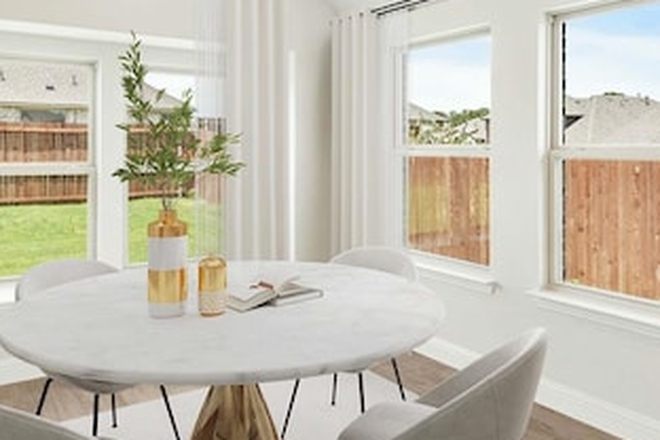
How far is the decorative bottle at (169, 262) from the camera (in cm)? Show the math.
Edges: (168, 205), (166, 317)
Actual size ≈ 33.3 cm
Size in pixels = √((168 − 166)² + (317 − 205)²) = 112 px
Focal length ≈ 630 px
Depth = focal length × actual size ÷ size in pixels = 630 × 33.3 ÷ 112 = 187.3 cm
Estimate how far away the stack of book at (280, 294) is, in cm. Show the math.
Edges: (226, 308), (320, 289)
Actual size ≈ 31.5 cm
Size in pixels = √((320 − 226)² + (308 − 289)²) = 96 px
Depth = focal length × actual size ÷ size in pixels = 630 × 31.5 ÷ 96 = 206.7 cm
